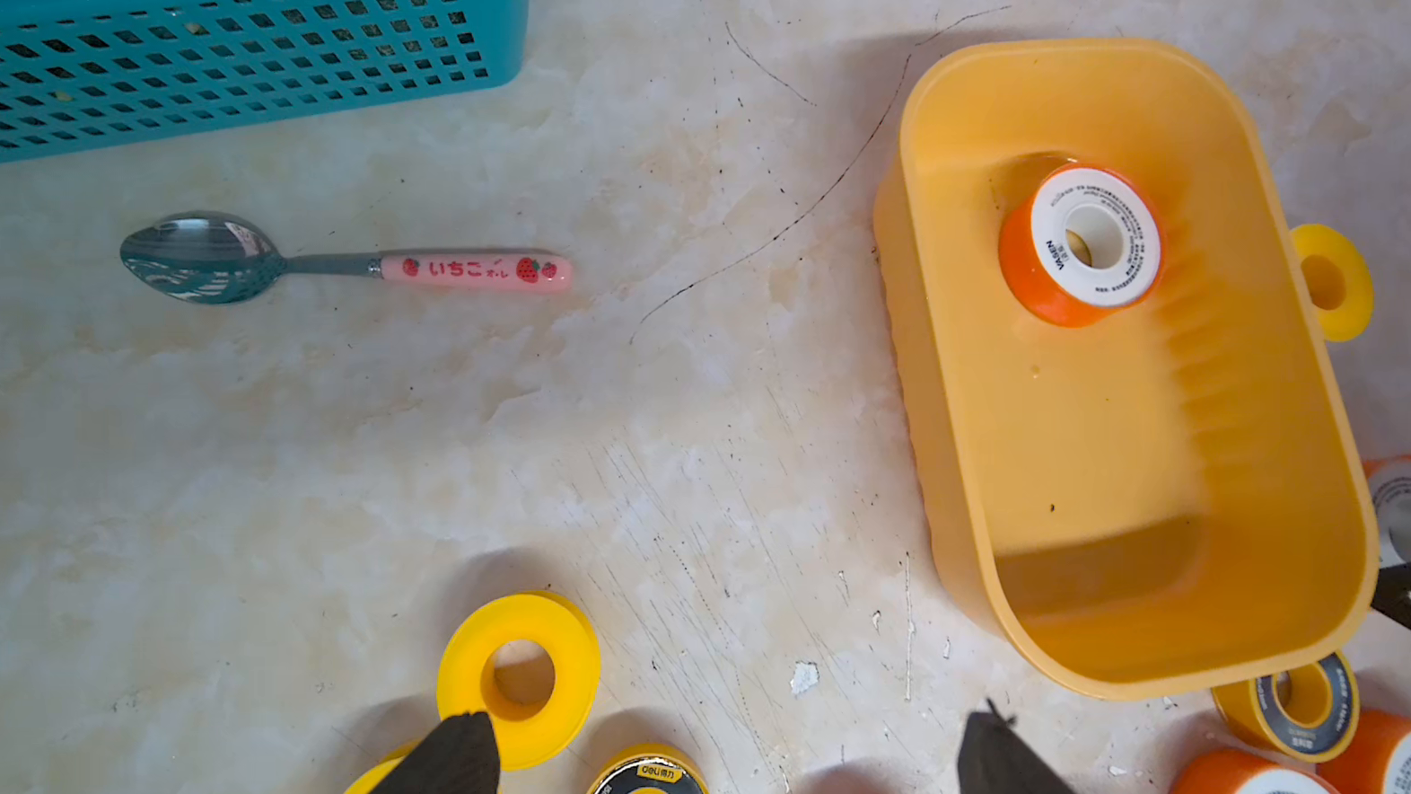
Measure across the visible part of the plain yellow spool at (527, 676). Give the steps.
Actual size: about 5.7 cm
Endpoints: (463, 622), (583, 725)
Size in the image = sqrt((583 - 463)^2 + (725 - 622)^2) = 158 px
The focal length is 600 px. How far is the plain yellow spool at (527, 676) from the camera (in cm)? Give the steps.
Depth = focal length * actual size / size in the image = 600 * 5.7 / 158 = 21.6 cm
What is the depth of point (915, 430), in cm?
26.4
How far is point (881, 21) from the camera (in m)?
0.32
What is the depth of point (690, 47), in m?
0.30
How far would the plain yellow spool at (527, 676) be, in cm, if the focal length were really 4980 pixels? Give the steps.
Depth = focal length * actual size / size in the image = 4980 * 5.7 / 158 = 179.7 cm
